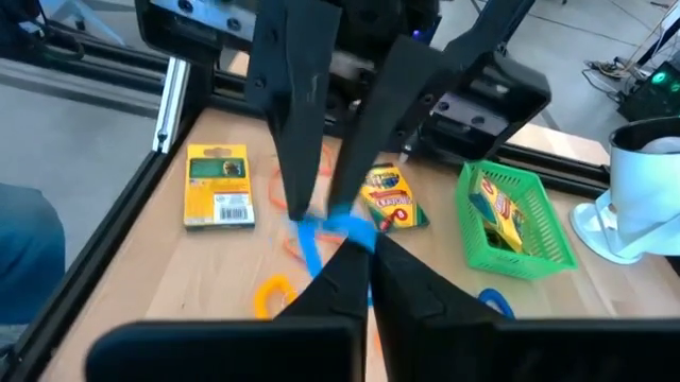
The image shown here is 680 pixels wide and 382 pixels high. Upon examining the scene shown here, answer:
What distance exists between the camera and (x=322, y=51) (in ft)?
0.410

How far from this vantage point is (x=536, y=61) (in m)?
3.330

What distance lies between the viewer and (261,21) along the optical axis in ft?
0.423

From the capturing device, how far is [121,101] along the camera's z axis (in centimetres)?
160.5

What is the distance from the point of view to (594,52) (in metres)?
3.870

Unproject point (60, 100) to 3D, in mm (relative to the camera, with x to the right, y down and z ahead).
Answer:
(-1236, -397, 1517)

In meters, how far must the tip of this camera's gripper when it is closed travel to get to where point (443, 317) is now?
0.051

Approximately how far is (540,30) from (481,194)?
4670 mm

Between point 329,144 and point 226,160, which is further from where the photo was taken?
point 329,144

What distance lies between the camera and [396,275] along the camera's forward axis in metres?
0.076

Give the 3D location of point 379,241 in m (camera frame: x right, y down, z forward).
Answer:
(0.012, 0.014, 0.096)

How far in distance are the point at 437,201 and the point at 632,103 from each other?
11.786ft

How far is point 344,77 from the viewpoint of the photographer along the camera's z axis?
0.161 metres

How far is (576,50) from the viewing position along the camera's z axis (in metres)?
3.838

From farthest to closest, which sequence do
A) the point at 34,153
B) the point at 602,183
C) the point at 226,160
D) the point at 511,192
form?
the point at 34,153 > the point at 602,183 > the point at 511,192 > the point at 226,160

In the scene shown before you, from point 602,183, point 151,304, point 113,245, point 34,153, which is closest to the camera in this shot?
point 151,304

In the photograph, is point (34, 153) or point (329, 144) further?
point (34, 153)

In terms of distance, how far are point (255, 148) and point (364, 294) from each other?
42.1 cm

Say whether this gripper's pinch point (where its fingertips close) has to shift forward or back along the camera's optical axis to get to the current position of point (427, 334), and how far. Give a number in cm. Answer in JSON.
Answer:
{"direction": "back", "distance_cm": 5.1}

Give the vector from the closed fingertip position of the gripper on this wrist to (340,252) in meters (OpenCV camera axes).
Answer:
(-0.010, -0.003, -0.021)

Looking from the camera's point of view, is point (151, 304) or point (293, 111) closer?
point (293, 111)

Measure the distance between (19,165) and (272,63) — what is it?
1596 mm

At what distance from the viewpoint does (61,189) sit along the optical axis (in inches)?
48.30

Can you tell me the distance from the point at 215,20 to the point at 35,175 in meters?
1.513

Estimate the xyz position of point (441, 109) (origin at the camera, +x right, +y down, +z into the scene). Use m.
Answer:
(0.051, -0.040, 0.172)

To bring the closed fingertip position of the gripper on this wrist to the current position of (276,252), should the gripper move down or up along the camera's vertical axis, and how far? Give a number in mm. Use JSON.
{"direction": "down", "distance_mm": 48}

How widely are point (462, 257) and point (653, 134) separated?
300mm
